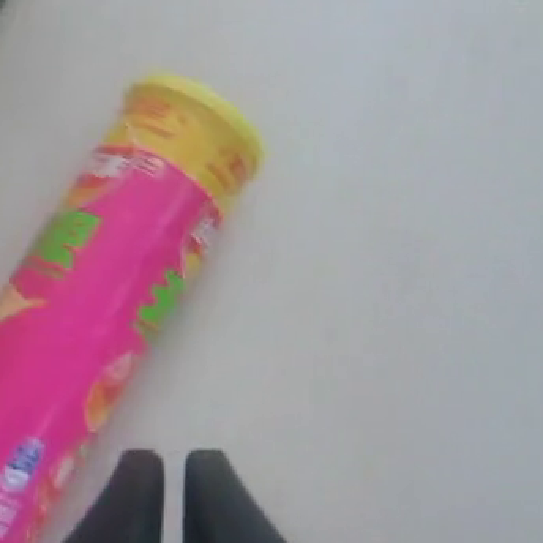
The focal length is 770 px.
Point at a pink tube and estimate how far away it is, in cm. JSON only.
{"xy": [68, 338], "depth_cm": 28.3}
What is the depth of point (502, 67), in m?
0.395
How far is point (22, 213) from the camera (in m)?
0.369
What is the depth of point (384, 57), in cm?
39.4
